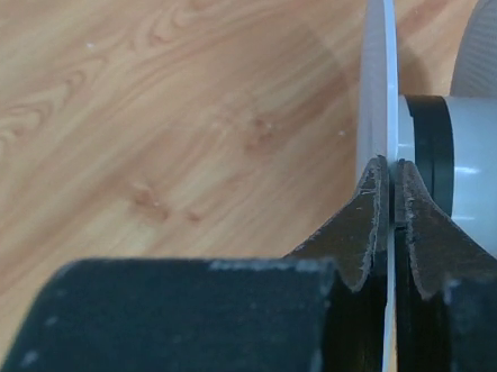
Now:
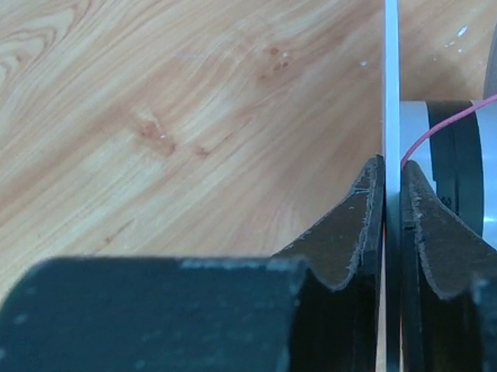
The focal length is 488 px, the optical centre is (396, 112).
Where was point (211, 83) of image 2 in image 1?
[201, 153]
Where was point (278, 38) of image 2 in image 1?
[262, 110]
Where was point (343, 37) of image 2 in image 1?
[322, 108]
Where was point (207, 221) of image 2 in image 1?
hidden
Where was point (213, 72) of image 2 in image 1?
[202, 143]
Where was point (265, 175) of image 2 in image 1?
[253, 238]
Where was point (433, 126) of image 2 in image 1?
moved
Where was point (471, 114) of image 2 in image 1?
moved
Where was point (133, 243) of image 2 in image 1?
hidden
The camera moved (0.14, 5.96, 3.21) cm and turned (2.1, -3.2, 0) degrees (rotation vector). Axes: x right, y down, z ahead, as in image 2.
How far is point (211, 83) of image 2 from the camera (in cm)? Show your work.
Match in image 1: (201, 153)
Lens distortion: small
Corrected for the turn = (201, 153) rotated by (-2.1, 3.2, 0) degrees = (231, 170)
Parallax in y = 170 − 83 = 87 px
Pixels from centre = 170 − 112 = 58 px
Depth = (focal length × move down − pixels from centre × move ahead) ÷ parallax = (488 × 5.96 − 58 × 3.21) ÷ 87 = (2908.48 − 186.18) ÷ 87 = 2722.3 ÷ 87 = 31.3 cm
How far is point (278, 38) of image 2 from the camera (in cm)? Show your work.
Match in image 1: (262, 110)
Lens distortion: small
Corrected for the turn = (262, 110) rotated by (-2.1, 3.2, 0) degrees = (291, 128)
Parallax in y = 128 − 38 = 90 px
Pixels from centre = 128 − 112 = 16 px
Depth = (focal length × move down − pixels from centre × move ahead) ÷ parallax = (488 × 5.96 − 16 × 3.21) ÷ 90 = (2908.48 − 51.36) ÷ 90 = 2857.12 ÷ 90 = 31.7 cm
